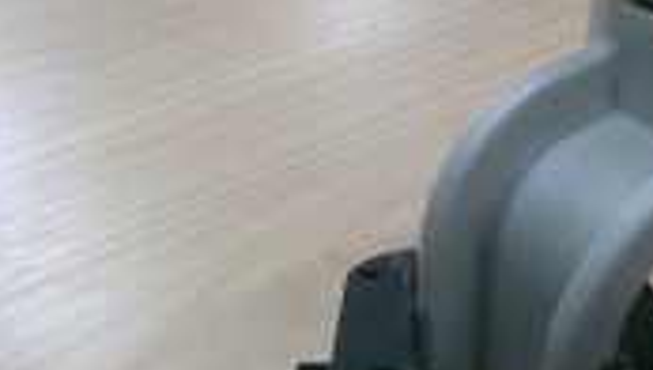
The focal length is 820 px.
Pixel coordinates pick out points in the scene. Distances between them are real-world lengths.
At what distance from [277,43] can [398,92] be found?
6.7 cm

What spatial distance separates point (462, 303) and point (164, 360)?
0.121 m

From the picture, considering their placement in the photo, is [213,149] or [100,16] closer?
[213,149]

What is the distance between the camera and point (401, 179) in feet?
0.778

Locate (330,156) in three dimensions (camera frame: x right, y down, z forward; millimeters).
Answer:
(2, -8, 253)

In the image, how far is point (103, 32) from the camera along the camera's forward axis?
35.6 cm

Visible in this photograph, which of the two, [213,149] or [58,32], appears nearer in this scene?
[213,149]

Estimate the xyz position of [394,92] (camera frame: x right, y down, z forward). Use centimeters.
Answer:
(2.4, -3.1, 28.3)

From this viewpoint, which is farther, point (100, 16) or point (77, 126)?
point (100, 16)

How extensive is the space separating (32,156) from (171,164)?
0.048 m

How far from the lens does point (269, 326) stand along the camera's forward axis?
192 mm

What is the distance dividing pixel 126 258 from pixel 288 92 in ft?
0.312

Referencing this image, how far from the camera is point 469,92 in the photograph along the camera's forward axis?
277mm

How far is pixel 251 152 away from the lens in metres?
0.260

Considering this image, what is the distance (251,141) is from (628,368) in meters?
0.203

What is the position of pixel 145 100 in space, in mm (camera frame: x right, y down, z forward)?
(-62, -29, 299)

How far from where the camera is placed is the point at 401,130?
0.261m

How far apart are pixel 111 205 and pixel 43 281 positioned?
3.4 cm

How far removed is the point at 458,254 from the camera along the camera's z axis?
79mm

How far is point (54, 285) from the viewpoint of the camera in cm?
21.5

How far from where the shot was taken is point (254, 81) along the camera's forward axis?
302 mm
